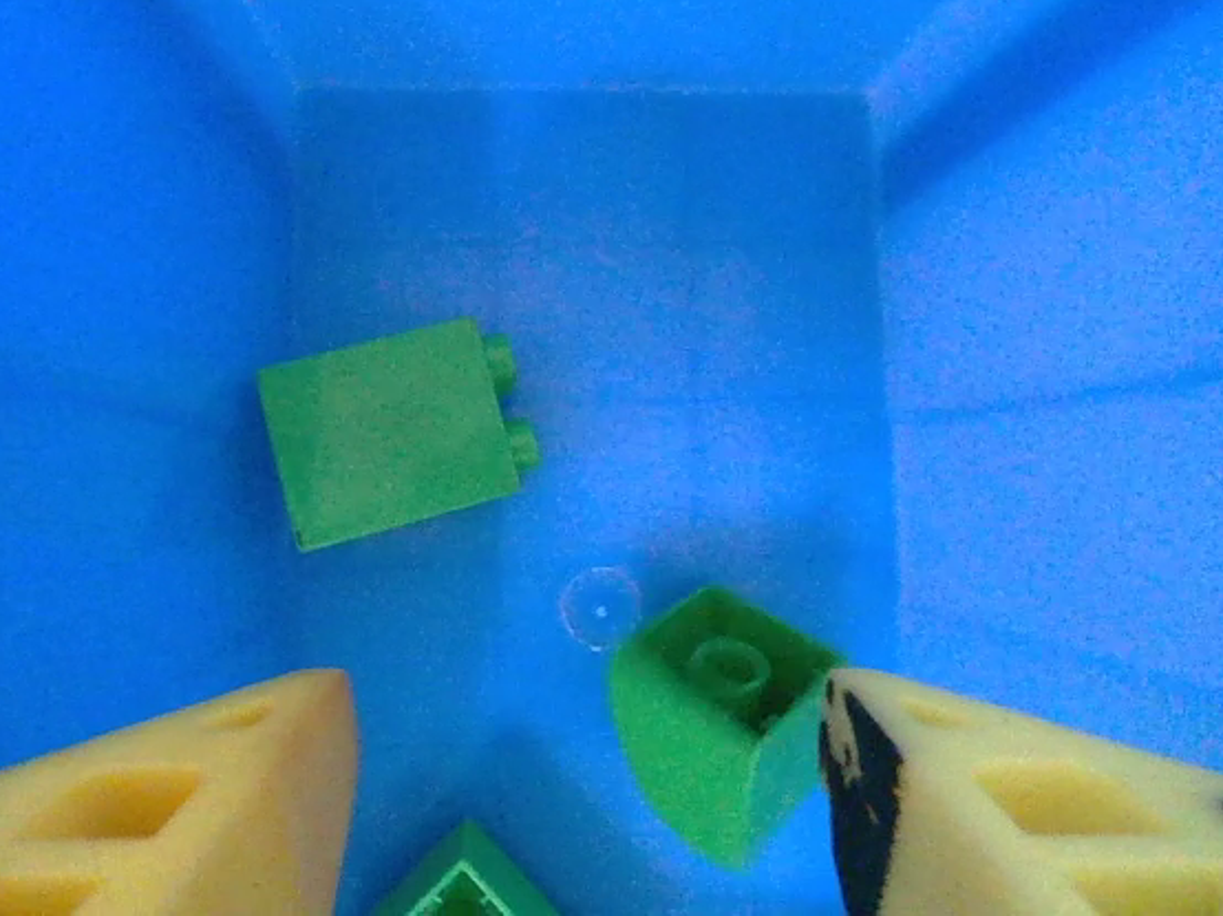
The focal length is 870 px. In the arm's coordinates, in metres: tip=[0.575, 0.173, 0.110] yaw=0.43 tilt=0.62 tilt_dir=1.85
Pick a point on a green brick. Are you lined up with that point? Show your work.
Green brick: at (466, 877)
Going straight down, the gripper lands at: (541, 628)
Offset right in the image ~ -0.015 m
Offset up in the image ~ -0.040 m
Image right, in the arm's axes = (cos(yaw), sin(yaw)) = (cos(0.43), sin(0.43)) = (0.909, 0.417)
Image up, in the arm's axes = (-sin(yaw), cos(yaw)) = (-0.417, 0.909)
Move = offset right * image right + offset up * image up = -0.015 * (0.909, 0.417) + (-0.040) * (-0.417, 0.909) = (0.003, -0.043) m
Target = tip + move = (0.575, 0.173) + (0.003, -0.043) = (0.578, 0.130) m
Distance to move = sqrt(0.003**2 + (-0.043)**2) = 0.043 m
Lined up (within 0.02 m)? 0.043 >= 0.02, so no
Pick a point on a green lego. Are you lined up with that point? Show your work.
Green lego: at (389, 431)
Going straight down, the gripper lands at: (541, 628)
Offset right in the image ~ -0.027 m
Offset up in the image ~ 0.037 m
Image right, in the arm's axes = (cos(yaw), sin(yaw)) = (cos(0.43), sin(0.43)) = (0.909, 0.417)
Image up, in the arm's axes = (-sin(yaw), cos(yaw)) = (-0.417, 0.909)
Move = offset right * image right + offset up * image up = -0.027 * (0.909, 0.417) + 0.037 * (-0.417, 0.909) = (-0.040, 0.022) m
Target = tip + move = (0.575, 0.173) + (-0.040, 0.022) = (0.535, 0.195) m
Distance to move = sqrt((-0.040)**2 + 0.022**2) = 0.046 m
Lined up (within 0.02 m)? 0.046 >= 0.02, so no
